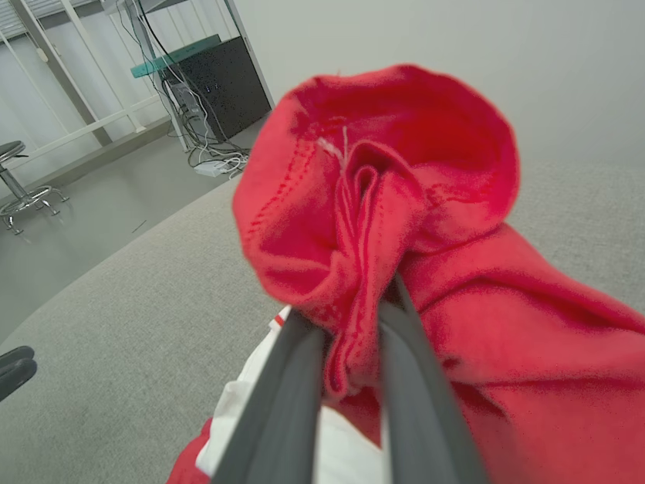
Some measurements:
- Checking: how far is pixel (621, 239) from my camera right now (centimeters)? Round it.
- around 25 centimeters
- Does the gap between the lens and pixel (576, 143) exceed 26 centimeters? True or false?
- true
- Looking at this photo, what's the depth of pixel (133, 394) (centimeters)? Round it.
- around 27 centimeters
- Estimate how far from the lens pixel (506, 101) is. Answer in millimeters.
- around 586 millimeters
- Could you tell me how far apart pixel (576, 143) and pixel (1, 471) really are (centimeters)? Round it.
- around 74 centimeters
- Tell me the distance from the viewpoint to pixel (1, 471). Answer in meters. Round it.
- around 0.26 meters
